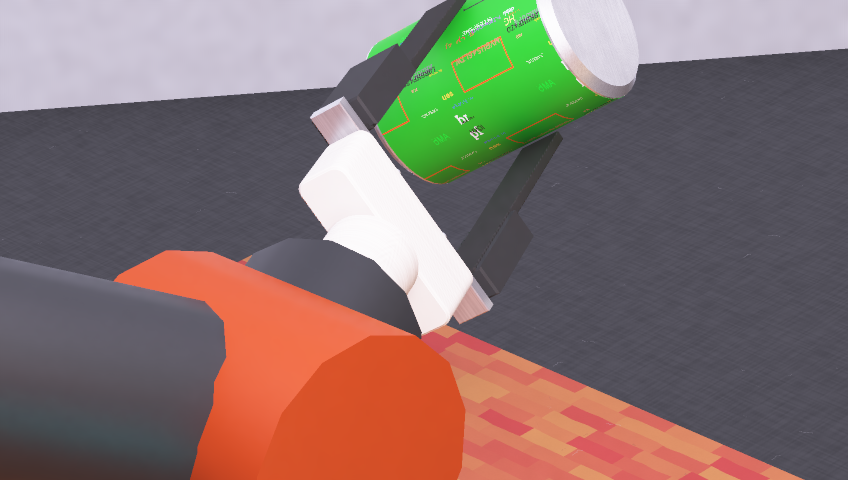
Along the camera's viewing axis, pixel [847, 86] is 11.2 ft out.
Measured from the camera, the farther of pixel [436, 327] and pixel [794, 252] is pixel [794, 252].
The camera sees the can located at [506, 81] at a depth of 4.1 ft.
